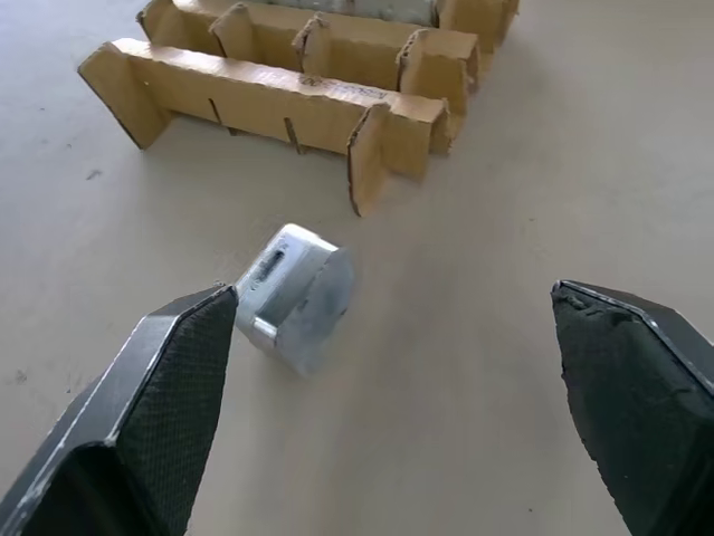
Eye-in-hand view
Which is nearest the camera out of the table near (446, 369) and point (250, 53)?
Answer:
The nearer one is the table near (446, 369).
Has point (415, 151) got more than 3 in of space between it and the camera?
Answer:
yes
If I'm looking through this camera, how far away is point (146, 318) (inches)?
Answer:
That's 2.9 in.
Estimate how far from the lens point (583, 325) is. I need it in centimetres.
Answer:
Looks like 8.8 cm.
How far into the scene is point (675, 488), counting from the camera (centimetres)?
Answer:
The camera is 6.2 cm from point (675, 488).
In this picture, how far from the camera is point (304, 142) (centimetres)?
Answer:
I'd estimate 20.6 cm.
